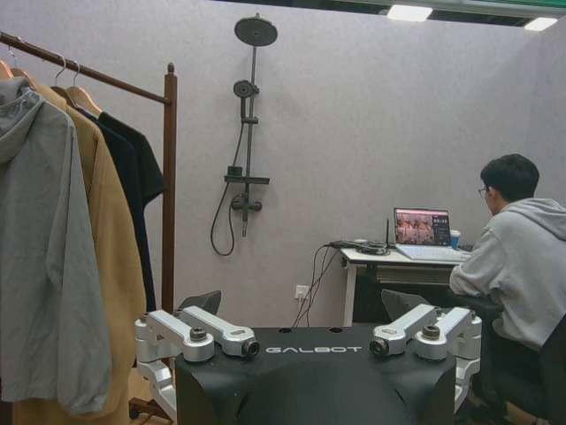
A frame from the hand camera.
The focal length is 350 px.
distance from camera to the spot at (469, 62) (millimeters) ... 2237
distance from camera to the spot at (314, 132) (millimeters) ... 2243
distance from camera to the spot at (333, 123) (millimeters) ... 2242
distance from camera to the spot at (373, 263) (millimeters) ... 1820
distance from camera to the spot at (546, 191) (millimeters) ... 2117
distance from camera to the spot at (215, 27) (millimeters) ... 2149
